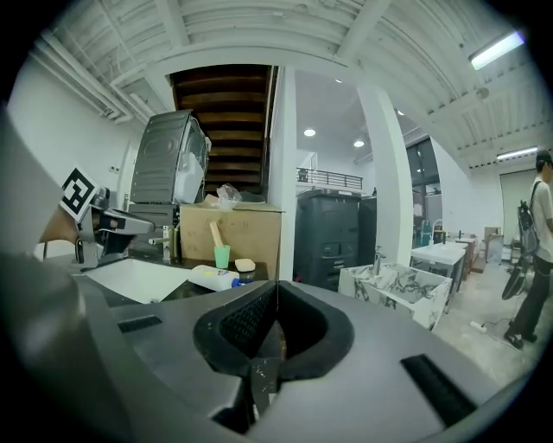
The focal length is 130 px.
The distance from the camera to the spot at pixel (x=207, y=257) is 608 mm.
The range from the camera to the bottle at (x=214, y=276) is 337 mm.
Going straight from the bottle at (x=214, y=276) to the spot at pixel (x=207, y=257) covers 325 mm.
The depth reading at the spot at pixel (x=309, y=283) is 993 mm.
